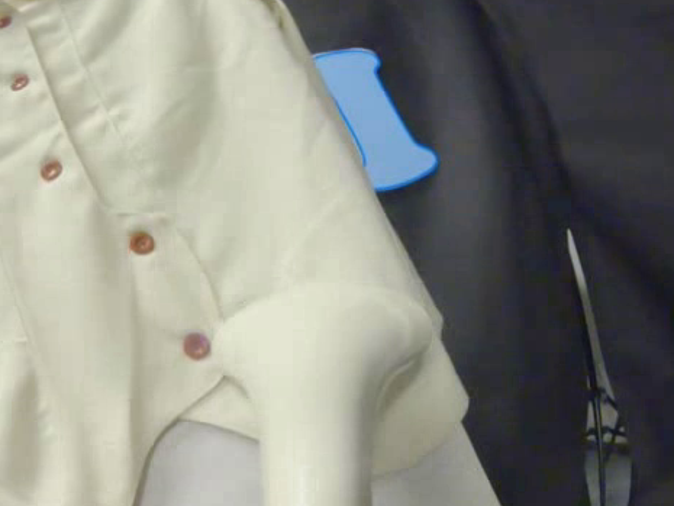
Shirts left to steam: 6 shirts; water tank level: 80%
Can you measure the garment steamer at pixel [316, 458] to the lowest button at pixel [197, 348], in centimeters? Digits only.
14.4

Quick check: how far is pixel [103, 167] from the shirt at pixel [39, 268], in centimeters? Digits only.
8.3

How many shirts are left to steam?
There are 6 shirts left to steam.

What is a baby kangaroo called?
A joey

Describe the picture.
A pale garment with a row of buttons is in front of dark fabric, with a smooth pale object over its lower part and a flat blue shape behind it.

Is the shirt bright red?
No, it's cream.

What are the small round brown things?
Buttons

